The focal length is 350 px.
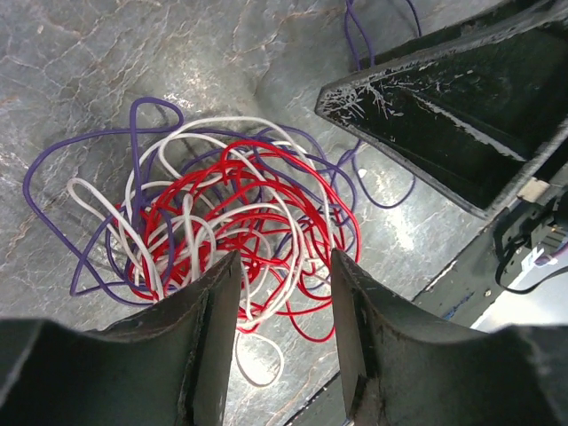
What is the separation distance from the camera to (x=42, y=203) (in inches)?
5.71

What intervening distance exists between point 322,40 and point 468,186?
10.8 cm

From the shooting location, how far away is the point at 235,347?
0.743ft

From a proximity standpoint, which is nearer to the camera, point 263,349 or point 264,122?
point 264,122

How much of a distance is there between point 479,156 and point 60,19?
0.16 metres

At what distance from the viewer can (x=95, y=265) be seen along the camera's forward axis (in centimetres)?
16.5

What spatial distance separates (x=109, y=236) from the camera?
0.530 feet

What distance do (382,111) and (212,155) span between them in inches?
3.35

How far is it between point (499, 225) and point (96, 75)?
14.08 inches

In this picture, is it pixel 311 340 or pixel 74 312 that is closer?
pixel 74 312

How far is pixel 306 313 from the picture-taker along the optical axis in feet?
0.78

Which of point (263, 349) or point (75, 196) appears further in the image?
point (263, 349)

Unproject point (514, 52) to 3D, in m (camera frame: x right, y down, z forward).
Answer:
(0.070, -0.050, 0.107)

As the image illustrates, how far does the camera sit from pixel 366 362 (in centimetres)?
8.1

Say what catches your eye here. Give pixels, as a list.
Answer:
- cables [223, 208]

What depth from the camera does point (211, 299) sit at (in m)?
0.09

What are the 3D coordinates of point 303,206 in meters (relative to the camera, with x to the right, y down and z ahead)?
(0.007, -0.004, 0.177)

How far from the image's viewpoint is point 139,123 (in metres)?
0.15
